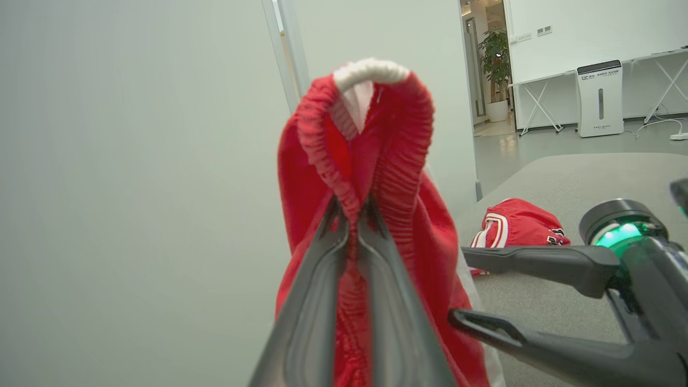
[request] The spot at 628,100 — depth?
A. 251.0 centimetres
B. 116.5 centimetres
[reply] A.
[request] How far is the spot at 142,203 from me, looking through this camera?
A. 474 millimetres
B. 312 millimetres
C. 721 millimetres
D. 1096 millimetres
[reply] A.
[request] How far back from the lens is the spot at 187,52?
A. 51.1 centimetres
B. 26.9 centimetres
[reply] A.
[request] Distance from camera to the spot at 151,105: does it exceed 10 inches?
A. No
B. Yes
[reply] B.
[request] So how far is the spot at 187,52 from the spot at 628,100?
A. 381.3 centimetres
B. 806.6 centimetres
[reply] A.
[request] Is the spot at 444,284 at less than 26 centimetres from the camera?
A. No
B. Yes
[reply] B.
